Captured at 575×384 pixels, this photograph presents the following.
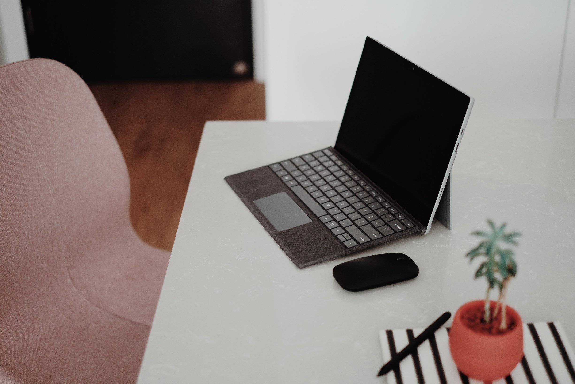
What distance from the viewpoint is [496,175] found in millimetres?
958

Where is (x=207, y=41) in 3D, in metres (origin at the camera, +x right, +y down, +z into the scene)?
(-0.51, -0.96, 3.26)

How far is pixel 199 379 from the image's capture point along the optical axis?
1.86 feet

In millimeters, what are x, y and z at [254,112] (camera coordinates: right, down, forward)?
(-195, -464, 2986)

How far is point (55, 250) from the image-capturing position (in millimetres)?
919

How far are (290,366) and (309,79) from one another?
142 centimetres

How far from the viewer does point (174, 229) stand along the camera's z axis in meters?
2.11

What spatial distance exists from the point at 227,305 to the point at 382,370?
21cm

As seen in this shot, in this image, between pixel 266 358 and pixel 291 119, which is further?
pixel 291 119

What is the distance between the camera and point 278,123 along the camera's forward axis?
3.81 feet

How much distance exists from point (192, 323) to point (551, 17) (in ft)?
5.04

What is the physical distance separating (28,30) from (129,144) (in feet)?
3.66

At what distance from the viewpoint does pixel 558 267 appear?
73cm

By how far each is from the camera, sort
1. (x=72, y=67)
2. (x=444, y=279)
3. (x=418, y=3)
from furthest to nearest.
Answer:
(x=72, y=67), (x=418, y=3), (x=444, y=279)

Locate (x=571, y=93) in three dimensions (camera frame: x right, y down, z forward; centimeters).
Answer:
(93, -32, 167)

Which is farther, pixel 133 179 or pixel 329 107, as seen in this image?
pixel 133 179

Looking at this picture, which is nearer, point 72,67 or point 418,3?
point 418,3

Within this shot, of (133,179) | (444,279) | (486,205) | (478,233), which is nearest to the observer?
(478,233)

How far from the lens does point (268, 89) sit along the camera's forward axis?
1934mm

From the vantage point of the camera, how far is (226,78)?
340 cm

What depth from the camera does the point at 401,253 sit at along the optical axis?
743 mm

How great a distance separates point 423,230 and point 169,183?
1.80m

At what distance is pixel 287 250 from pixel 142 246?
1.63ft
